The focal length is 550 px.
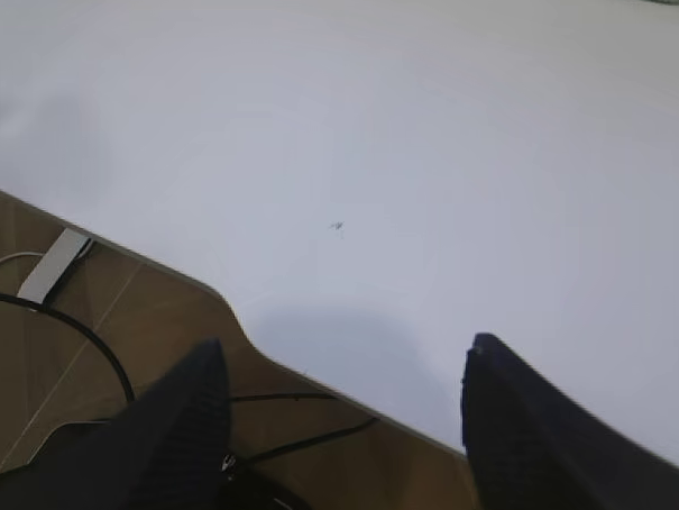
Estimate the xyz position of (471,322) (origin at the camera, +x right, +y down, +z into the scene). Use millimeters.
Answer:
(80, 41, 333)

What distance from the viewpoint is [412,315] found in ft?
1.109

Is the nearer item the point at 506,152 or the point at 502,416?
the point at 502,416

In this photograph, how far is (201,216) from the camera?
37.9cm

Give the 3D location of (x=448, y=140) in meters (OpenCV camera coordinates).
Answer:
(0.078, -0.082, 0.391)

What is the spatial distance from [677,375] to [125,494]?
32.7 cm

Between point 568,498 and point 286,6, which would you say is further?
point 286,6

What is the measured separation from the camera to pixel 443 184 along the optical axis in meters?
0.376

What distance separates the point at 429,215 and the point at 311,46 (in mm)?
178

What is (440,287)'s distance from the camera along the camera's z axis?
345mm

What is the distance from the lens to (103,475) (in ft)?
0.234

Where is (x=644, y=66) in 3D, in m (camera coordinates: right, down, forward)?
(0.228, -0.141, 0.408)

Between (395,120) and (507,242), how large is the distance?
0.122m

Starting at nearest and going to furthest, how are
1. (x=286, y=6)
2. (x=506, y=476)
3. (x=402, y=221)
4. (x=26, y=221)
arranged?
(x=506, y=476) < (x=402, y=221) < (x=286, y=6) < (x=26, y=221)

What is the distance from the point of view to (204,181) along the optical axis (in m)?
0.390

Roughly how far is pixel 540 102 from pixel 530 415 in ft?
1.192

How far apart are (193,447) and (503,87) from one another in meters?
0.380

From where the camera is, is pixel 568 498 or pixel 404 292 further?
pixel 404 292

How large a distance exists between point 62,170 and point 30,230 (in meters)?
0.985

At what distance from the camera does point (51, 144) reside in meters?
0.412

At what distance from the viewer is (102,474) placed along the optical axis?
72 mm

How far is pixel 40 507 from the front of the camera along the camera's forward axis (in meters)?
0.064

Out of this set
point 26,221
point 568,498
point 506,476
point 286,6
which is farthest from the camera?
point 26,221
